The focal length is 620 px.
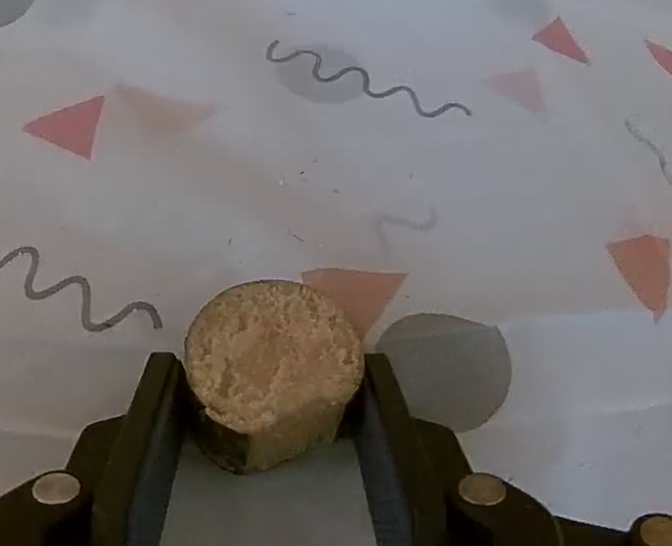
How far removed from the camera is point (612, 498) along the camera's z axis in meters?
0.12

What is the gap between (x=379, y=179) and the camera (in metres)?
0.17

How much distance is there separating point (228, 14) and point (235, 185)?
0.08m

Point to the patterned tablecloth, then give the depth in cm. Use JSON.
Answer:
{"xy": [180, 129], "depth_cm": 16.8}

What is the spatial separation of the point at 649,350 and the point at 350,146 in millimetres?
100

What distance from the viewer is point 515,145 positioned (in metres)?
0.18

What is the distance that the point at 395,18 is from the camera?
8.39 inches

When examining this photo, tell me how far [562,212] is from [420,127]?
0.163 ft

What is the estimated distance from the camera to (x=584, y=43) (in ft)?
0.74

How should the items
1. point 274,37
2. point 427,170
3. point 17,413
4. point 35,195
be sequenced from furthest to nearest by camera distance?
point 274,37
point 427,170
point 35,195
point 17,413

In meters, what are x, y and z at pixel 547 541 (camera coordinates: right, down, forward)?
(0.028, 0.035, 0.071)

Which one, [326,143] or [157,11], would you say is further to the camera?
[157,11]

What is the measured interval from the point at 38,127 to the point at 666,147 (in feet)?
0.68

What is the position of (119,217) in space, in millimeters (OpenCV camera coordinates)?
(-54, -13, 148)

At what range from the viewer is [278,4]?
0.687ft

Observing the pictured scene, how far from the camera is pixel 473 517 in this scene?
0.251 ft

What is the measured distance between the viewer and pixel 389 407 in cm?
10.2

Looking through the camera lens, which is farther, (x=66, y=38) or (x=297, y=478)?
(x=66, y=38)
